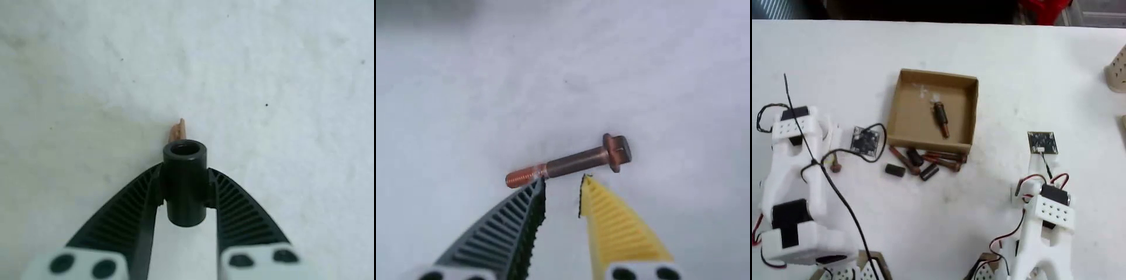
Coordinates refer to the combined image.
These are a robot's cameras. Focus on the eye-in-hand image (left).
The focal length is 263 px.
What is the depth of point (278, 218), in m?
0.146
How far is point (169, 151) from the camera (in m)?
0.115
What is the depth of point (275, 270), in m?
0.071
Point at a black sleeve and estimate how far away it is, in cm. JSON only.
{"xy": [185, 181], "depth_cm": 11.3}
